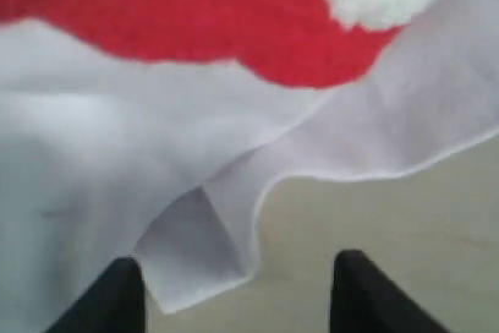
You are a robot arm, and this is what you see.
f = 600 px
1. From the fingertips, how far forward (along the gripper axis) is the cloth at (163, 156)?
About 21 millimeters.
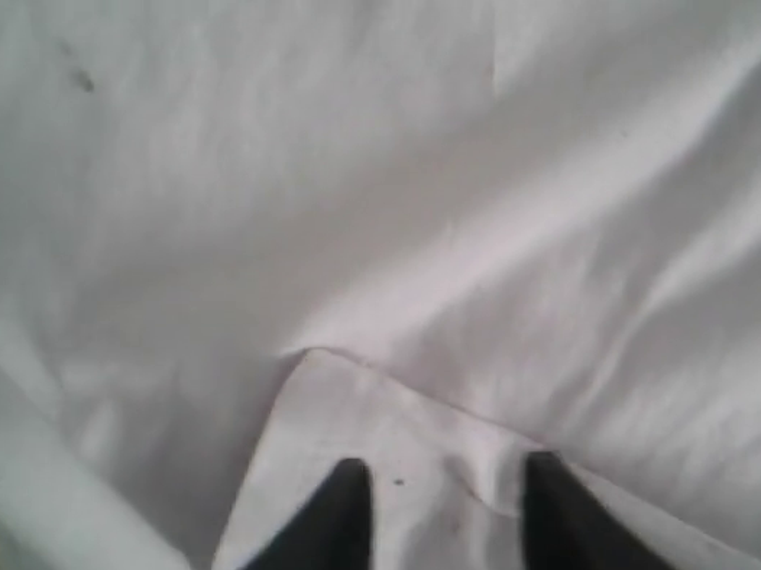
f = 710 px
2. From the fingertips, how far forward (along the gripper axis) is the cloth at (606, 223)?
About 49 millimeters.
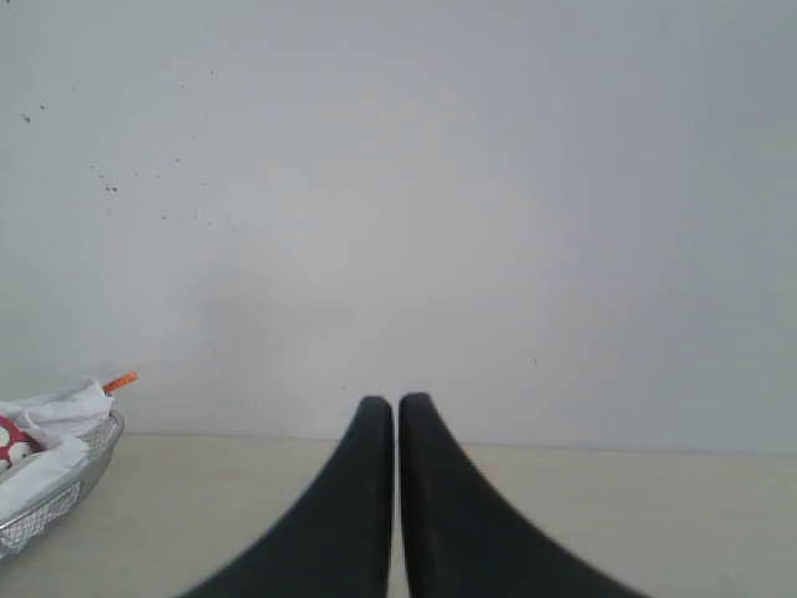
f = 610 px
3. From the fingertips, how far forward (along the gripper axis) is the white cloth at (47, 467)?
About 241 millimeters.
